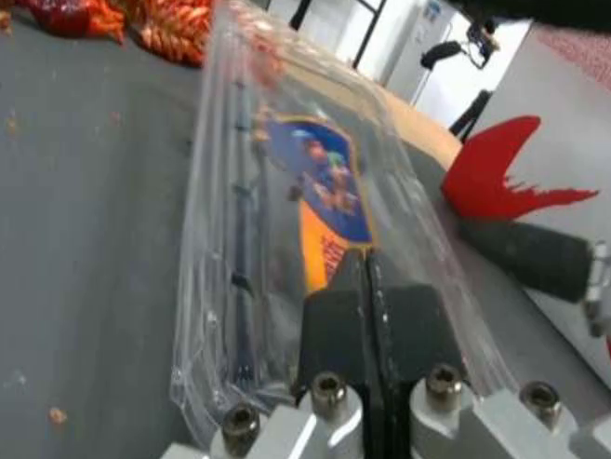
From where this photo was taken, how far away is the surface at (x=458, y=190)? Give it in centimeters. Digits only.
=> 43.8
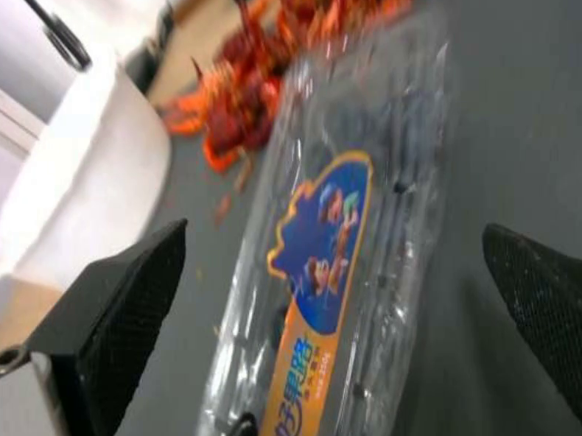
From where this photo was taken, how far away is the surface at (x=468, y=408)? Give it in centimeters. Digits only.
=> 14.5
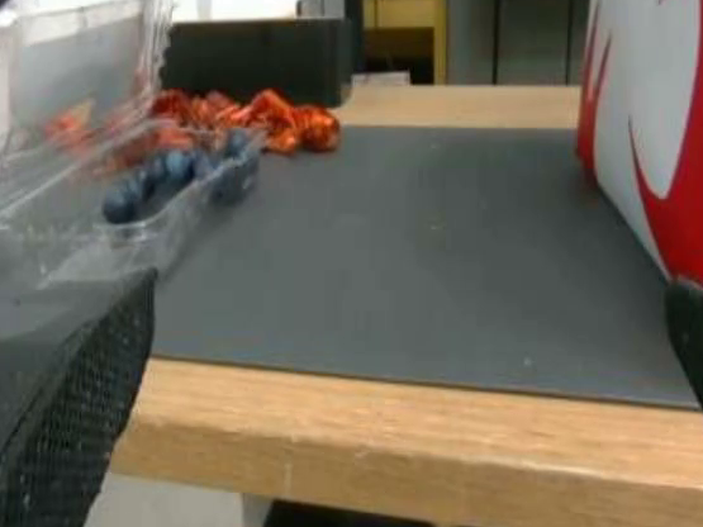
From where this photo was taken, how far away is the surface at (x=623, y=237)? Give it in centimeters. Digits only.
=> 36.3
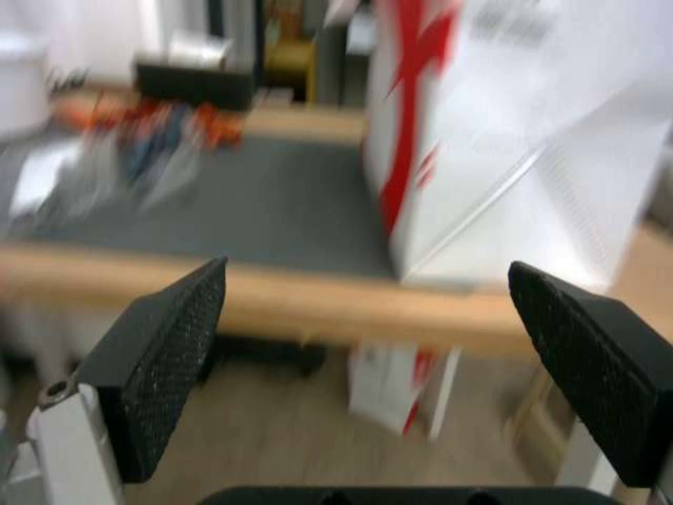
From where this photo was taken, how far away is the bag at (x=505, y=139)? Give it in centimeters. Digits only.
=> 25.9
